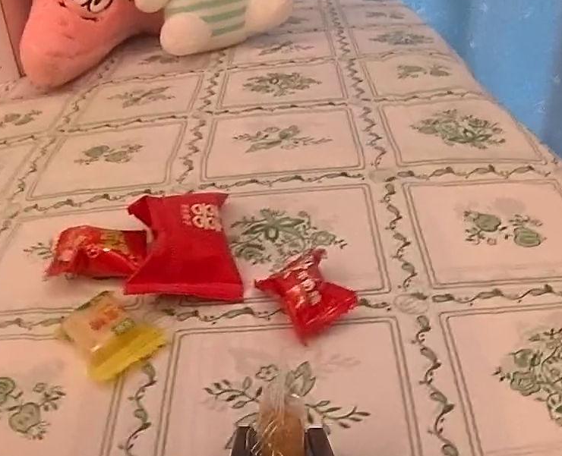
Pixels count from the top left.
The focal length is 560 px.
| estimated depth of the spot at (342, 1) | 58.5 centimetres. |
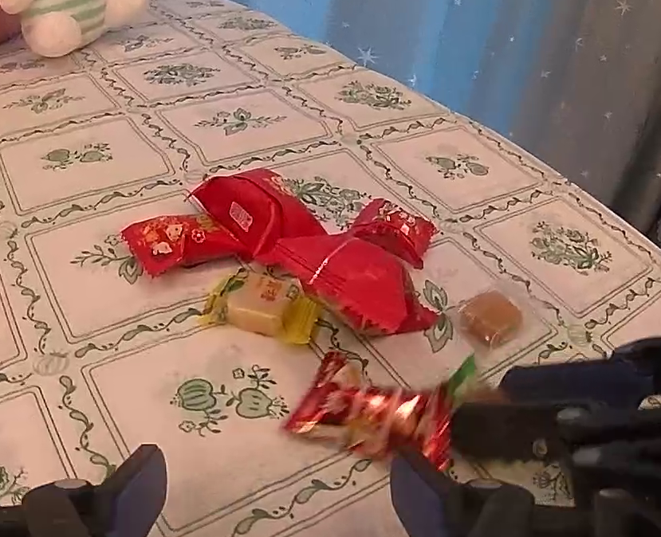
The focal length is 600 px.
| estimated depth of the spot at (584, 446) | 13.8 centimetres. |
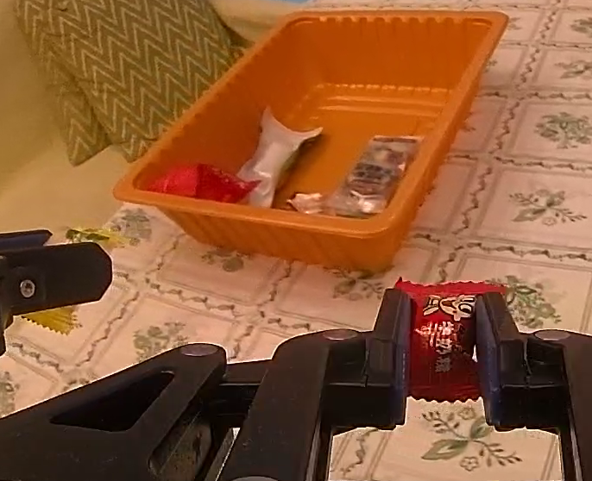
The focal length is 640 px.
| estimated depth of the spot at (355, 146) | 51.3 centimetres. |
